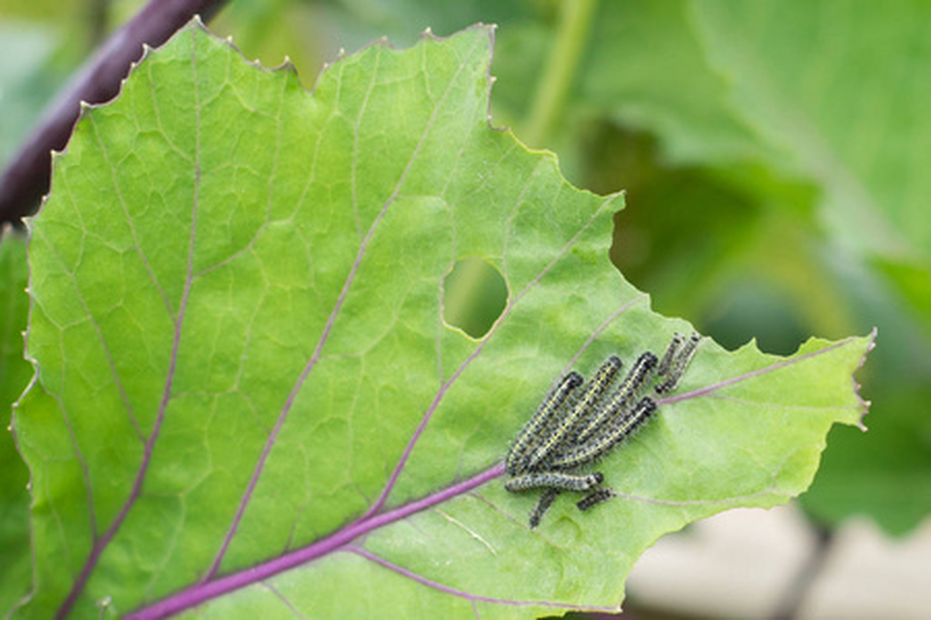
the spot at pixel 187,339 / the group of caterpillar at 588,426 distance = 58 millimetres
the group of caterpillar at 588,426 range from camera = 219 millimetres
depth reading for the spot at pixel 216,327 = 215 millimetres
distance camera to the spot at pixel 385,399 = 215 millimetres
the spot at pixel 187,339 camera depth = 216 millimetres
